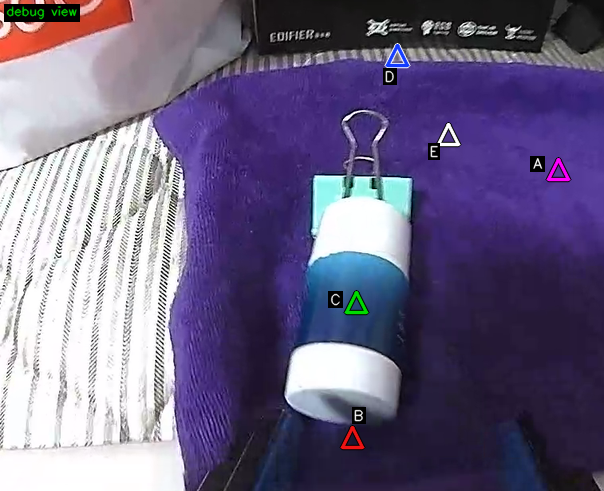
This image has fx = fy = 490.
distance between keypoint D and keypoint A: 142 mm
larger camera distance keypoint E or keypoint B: Keypoint E
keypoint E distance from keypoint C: 134 mm
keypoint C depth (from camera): 155 mm
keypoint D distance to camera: 316 mm
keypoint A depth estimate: 233 mm
